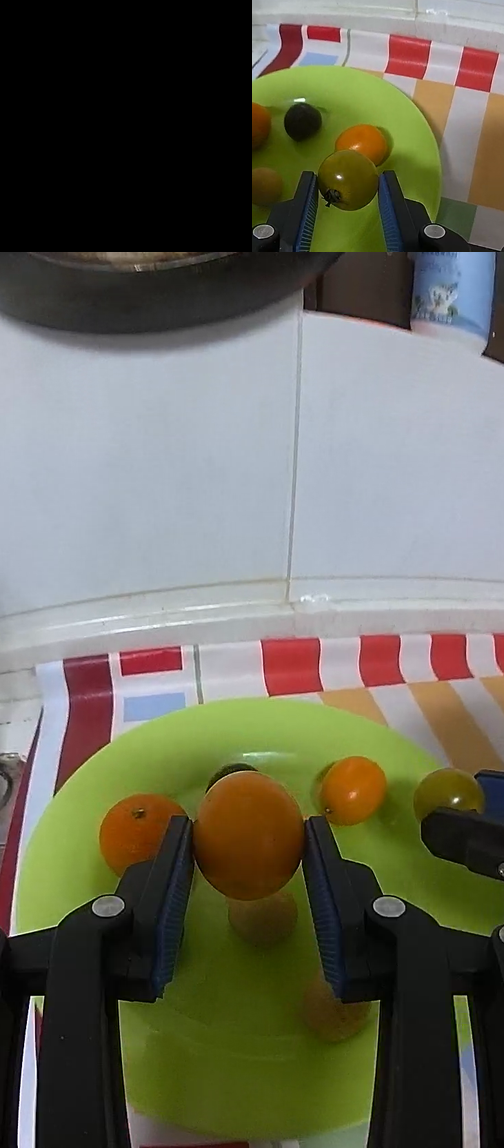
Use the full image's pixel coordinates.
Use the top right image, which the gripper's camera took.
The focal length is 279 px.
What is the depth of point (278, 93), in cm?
25.4
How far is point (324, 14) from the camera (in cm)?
29.2
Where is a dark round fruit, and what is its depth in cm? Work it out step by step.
Pixel: (302, 122)
Edges: (289, 108), (316, 135)
Size in pixels = sqrt((316 - 289)**2 + (135 - 108)**2) = 38 px
Physical size ~ 3.0 cm
Depth = focal length * physical size / size in pixels = 279 * 3.0 / 38 = 22.0 cm
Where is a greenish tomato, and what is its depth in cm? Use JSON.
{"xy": [347, 185], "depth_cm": 11.2}
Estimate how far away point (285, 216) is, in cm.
8.7
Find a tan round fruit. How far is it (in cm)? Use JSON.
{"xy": [263, 185], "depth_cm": 17.7}
